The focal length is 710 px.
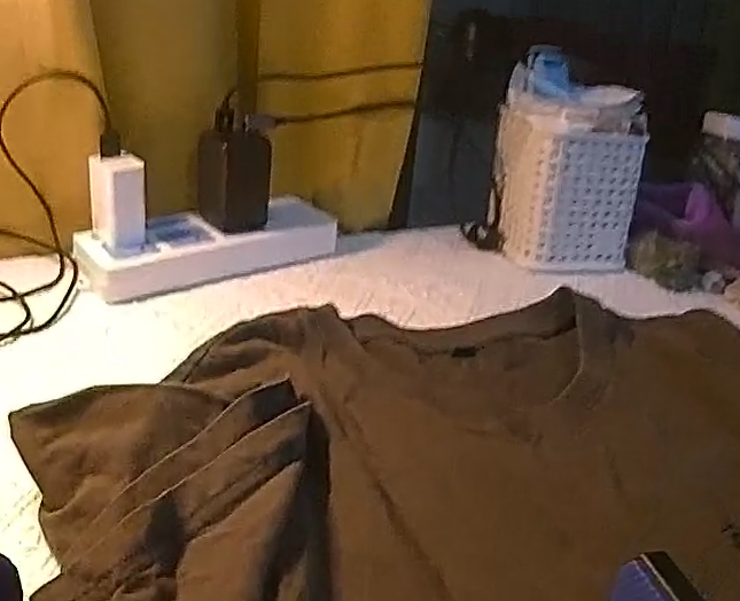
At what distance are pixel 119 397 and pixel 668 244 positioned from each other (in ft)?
1.431

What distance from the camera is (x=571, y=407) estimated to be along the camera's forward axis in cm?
37.1

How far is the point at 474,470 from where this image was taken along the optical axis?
1.042ft

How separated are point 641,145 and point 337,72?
0.240 m

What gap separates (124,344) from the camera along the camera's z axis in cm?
39.4

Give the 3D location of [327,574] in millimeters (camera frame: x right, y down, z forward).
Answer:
(-15, 102, 250)

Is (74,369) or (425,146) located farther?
(425,146)

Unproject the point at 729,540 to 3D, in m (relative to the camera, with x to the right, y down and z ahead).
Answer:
(0.169, 0.107, 0.284)

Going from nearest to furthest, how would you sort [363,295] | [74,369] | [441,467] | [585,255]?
[441,467] < [74,369] < [363,295] < [585,255]

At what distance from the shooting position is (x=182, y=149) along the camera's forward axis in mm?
498

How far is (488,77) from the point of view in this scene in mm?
552

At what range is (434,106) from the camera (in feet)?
1.803

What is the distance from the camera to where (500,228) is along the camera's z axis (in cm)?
57.7

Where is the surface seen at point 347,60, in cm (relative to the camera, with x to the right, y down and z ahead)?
(-1.5, -17.8, 50.0)

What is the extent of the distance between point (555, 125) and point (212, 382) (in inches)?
12.25

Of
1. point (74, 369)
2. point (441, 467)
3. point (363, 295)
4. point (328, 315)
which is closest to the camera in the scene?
point (441, 467)

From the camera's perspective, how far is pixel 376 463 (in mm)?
313

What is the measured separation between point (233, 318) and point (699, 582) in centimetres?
30.7

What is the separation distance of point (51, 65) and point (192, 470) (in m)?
0.299

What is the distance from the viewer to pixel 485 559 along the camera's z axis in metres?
0.268

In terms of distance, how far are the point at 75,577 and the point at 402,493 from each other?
0.143m

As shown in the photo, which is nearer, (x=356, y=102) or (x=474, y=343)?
(x=474, y=343)

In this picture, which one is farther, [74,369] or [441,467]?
[74,369]
